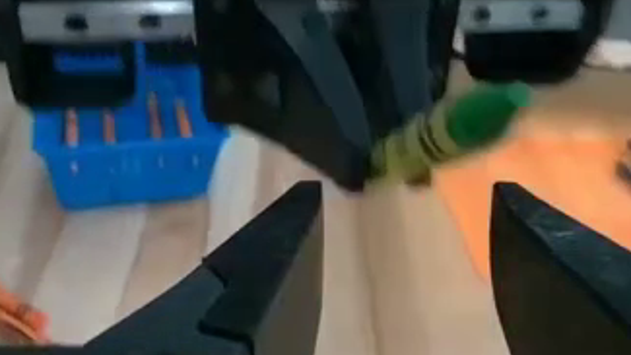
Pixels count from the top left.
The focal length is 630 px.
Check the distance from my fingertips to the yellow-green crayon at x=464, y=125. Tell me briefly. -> The yellow-green crayon at x=464, y=125 is located 18 mm from the end effector's fingertips.
